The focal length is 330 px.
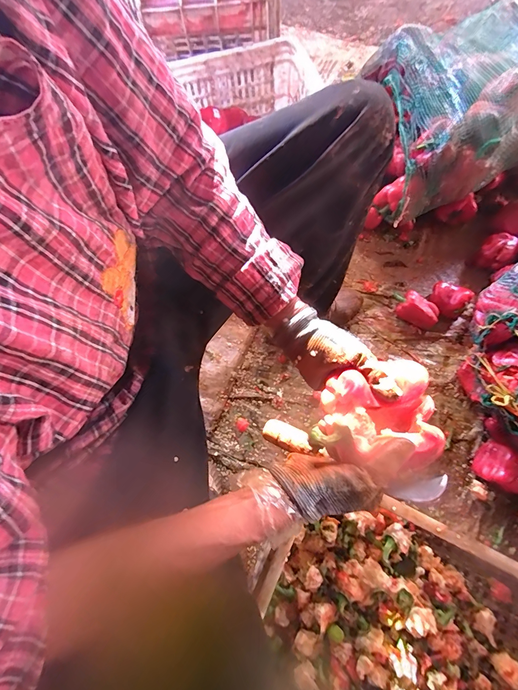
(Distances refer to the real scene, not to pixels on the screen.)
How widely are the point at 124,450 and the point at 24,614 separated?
0.15 metres

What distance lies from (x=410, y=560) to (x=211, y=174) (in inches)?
27.42

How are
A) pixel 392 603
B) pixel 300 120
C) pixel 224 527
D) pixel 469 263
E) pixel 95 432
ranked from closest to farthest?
pixel 224 527 → pixel 95 432 → pixel 300 120 → pixel 392 603 → pixel 469 263

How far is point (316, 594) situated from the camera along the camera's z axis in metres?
0.58

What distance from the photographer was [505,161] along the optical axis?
2.822 ft

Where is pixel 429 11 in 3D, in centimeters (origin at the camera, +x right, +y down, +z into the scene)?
(64.9, -127.2, 124.9)

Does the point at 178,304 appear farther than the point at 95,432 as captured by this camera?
Yes

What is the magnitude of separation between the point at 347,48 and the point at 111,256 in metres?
1.47

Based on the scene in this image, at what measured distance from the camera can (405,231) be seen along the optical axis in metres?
0.90

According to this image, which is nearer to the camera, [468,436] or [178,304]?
[178,304]

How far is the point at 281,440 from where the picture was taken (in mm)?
350

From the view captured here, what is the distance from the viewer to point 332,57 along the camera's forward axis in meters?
1.16

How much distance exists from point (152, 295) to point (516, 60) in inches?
39.40

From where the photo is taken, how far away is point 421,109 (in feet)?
2.45

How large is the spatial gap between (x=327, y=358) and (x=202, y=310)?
160 millimetres

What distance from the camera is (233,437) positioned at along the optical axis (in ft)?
2.49

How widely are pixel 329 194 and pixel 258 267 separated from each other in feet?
0.48

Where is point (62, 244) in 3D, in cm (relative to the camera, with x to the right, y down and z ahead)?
(-12.5, -6.4, 20.8)

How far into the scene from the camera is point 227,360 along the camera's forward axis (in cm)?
81.2

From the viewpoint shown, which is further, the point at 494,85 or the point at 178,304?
the point at 494,85

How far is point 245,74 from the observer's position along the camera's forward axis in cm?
80.4

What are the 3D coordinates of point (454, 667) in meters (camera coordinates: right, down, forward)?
(0.325, 0.537, 0.545)

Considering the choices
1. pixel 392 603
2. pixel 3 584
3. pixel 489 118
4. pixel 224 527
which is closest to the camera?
pixel 3 584
